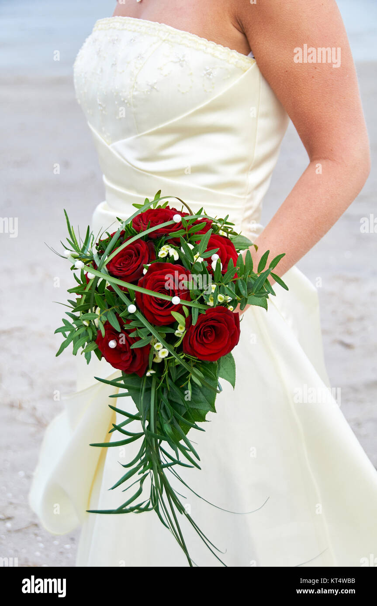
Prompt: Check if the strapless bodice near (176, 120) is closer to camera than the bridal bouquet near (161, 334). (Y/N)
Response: N

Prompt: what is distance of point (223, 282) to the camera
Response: Looks like 1.17 m.

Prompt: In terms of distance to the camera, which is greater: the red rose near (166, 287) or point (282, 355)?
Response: It would be point (282, 355).

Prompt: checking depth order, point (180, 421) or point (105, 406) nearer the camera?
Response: Going with point (180, 421).

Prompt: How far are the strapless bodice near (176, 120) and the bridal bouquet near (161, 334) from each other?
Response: ~0.43 m

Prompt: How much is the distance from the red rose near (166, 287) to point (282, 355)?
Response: Estimated: 0.45 m.

